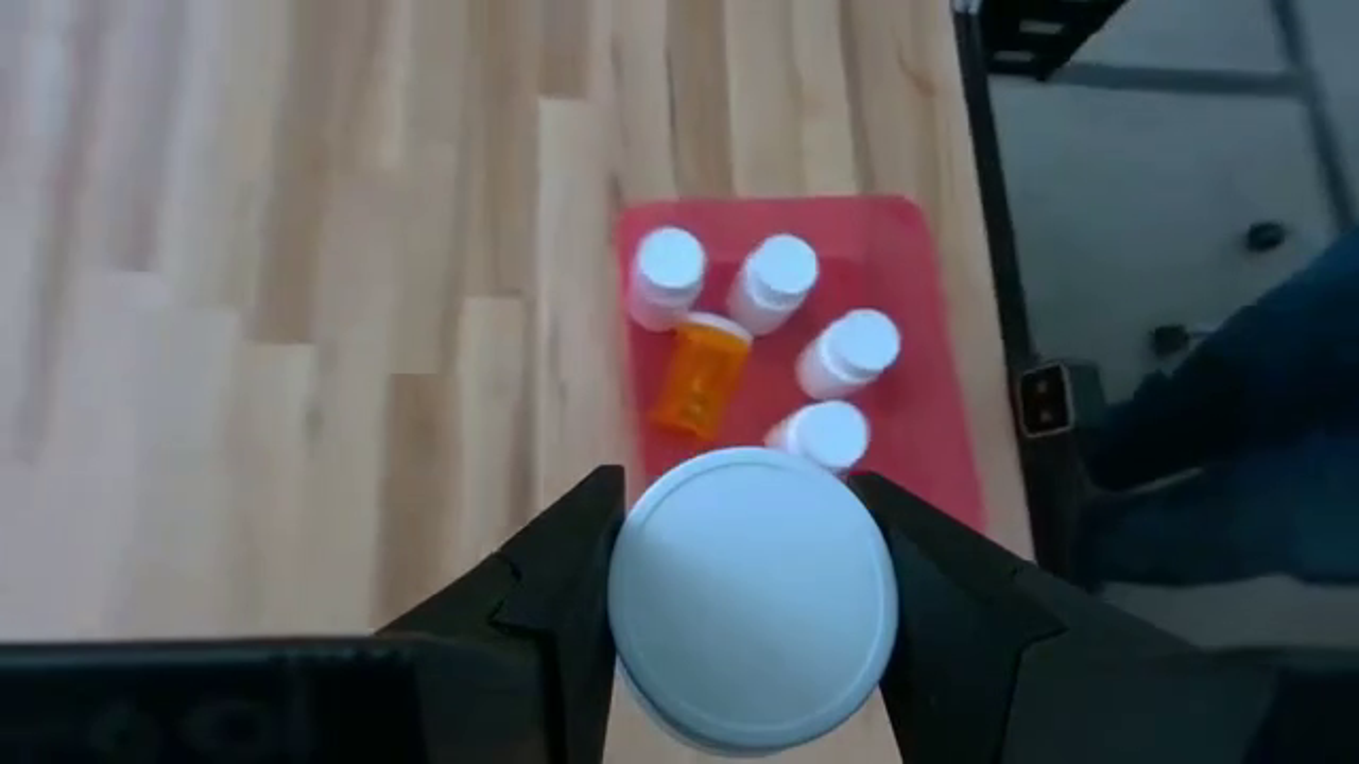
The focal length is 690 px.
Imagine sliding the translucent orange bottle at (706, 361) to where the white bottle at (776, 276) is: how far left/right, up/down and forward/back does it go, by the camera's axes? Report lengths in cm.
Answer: right 3.8 cm, up 4.6 cm and back 2.2 cm
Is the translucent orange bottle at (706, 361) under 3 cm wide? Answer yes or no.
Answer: no
